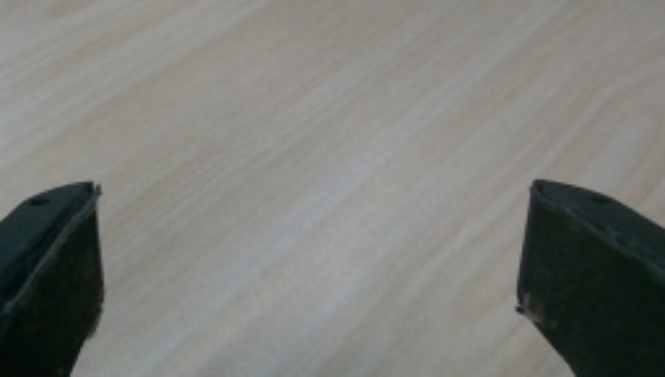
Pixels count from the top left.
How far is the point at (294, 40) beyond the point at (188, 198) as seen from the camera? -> Roughly 4.5 centimetres.
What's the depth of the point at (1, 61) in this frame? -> About 18.6 centimetres.
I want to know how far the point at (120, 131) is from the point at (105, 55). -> Around 3.8 centimetres.
